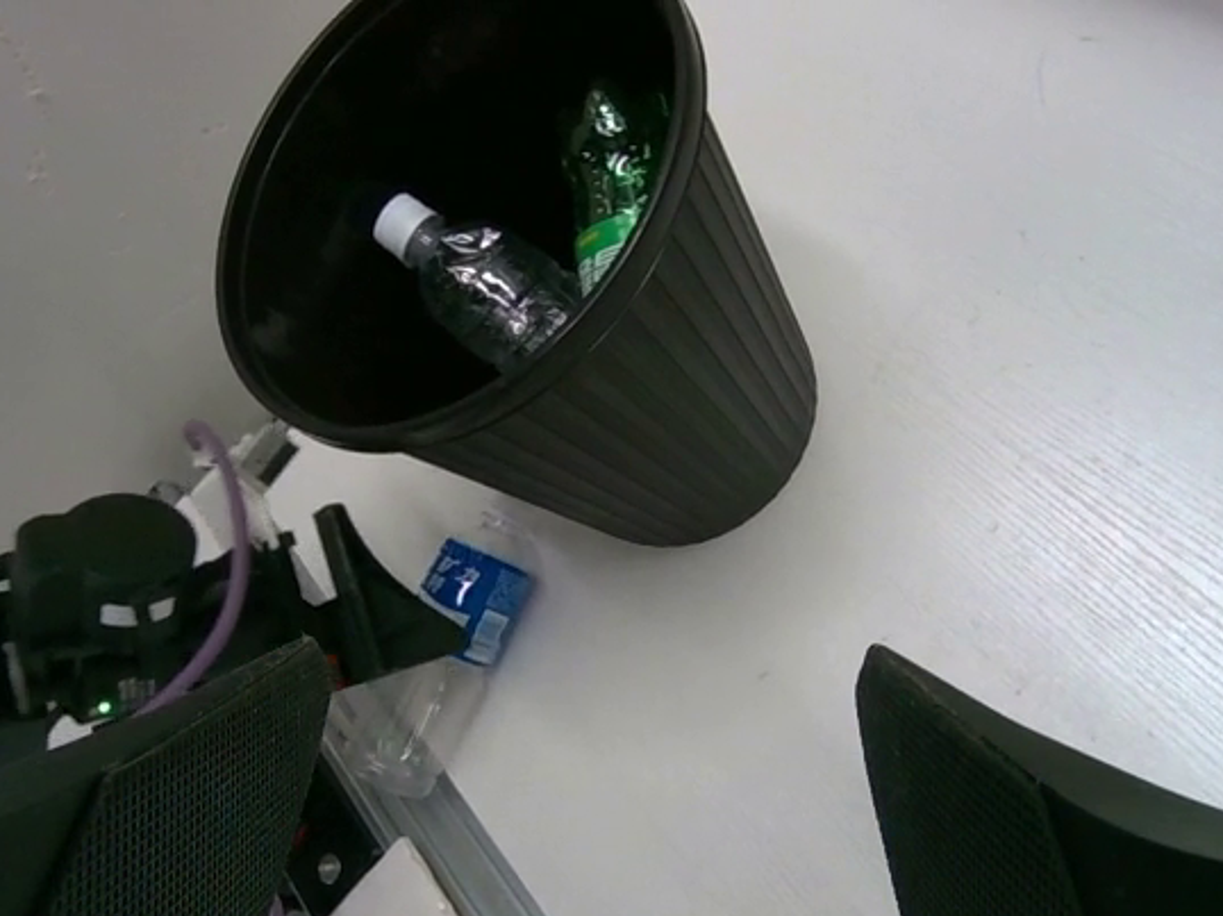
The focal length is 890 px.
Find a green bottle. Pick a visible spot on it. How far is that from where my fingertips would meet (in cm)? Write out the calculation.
Where the fingertips would meet: at (590, 658), depth: about 14.9 cm
Green bottle: at (614, 137), depth: about 41.0 cm
Ahead = object depth - fingertip depth = 41.0 - 14.9 = 26.1 cm
Right of the fingertips: about 0.0 cm
Down from the fingertips: about -21.2 cm
Straight-line distance = sqrt(ahead^2 + right^2 + down^2) = sqrt(26.1^2 + 0.0^2 + (-21.2)^2) = 33.6 cm
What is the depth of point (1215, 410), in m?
0.455
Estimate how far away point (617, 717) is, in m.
0.561
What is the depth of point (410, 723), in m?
0.627
